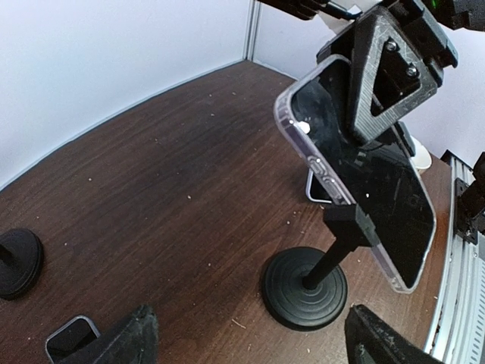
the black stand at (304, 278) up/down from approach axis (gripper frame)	0.128 m down
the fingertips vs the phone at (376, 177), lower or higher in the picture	lower
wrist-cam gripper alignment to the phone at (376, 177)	0.069 m to the right, 0.039 m up
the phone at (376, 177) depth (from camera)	0.129 m
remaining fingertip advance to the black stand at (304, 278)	0.155 m
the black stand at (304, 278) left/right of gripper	right
